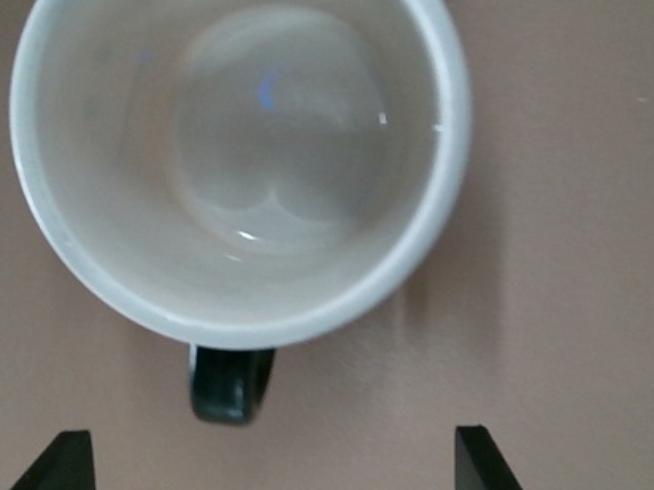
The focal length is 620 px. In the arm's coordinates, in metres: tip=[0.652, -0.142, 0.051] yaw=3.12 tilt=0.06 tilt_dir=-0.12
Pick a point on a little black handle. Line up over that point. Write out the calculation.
Little black handle: at (230, 386)
Going straight down, the gripper lands at: (293, 368)
Offset right in the image ~ -0.009 m
Offset up in the image ~ 0.019 m (measured in the arm's xy plane; from this camera angle, the point appears below the landing spot)
Image right, in the arm's axes = (cos(yaw), sin(yaw)) = (cos(3.12), sin(3.12)) = (-1.000, 0.022)
Image up, in the arm's axes = (-sin(yaw), cos(yaw)) = (-0.022, -1.000)
Move = offset right * image right + offset up * image up = -0.009 * (-1.000, 0.022) + 0.019 * (-0.022, -1.000) = (0.009, -0.019) m
Target = tip + move = (0.652, -0.142) + (0.009, -0.019) = (0.661, -0.161) m
Distance to move = sqrt(0.009**2 + (-0.019)**2) = 0.021 m
Already lined up (within 0.02 m)? 0.021 >= 0.02, so no
